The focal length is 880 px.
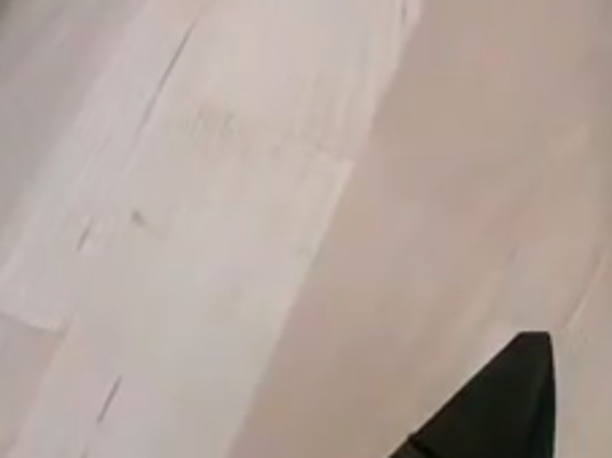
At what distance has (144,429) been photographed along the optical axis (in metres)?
0.224

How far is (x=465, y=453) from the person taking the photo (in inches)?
2.79

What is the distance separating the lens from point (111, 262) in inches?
9.07

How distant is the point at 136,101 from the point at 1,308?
0.195ft

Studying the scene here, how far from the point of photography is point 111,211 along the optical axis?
232 millimetres

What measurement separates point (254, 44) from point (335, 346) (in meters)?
0.082

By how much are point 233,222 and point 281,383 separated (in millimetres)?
42

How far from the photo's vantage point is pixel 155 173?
23.3cm

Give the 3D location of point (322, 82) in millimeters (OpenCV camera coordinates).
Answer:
(5, -39, 235)

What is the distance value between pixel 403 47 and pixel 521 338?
0.148 m

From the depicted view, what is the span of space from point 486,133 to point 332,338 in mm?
68

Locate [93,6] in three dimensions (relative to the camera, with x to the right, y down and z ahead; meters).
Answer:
(-0.052, -0.057, 0.240)

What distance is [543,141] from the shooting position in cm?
23.1

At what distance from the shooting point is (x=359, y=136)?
233mm

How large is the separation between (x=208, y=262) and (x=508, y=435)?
161 mm

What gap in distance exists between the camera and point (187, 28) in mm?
238

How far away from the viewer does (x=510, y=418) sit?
7.7cm

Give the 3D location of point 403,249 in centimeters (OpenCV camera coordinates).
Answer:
(2.6, 0.5, 22.8)
